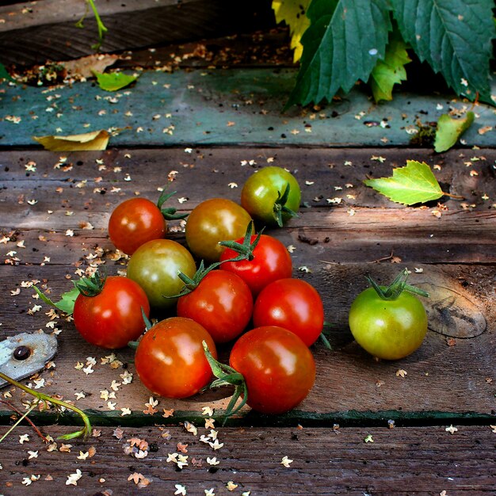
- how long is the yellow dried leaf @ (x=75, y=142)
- 0.040 m
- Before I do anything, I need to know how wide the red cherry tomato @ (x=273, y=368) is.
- 0.032 m
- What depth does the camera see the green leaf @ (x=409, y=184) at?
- 0.471 m
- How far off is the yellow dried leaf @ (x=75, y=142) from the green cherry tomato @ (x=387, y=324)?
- 0.227 m
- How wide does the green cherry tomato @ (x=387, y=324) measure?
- 0.031 m
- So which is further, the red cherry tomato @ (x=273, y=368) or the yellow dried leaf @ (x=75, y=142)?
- The yellow dried leaf
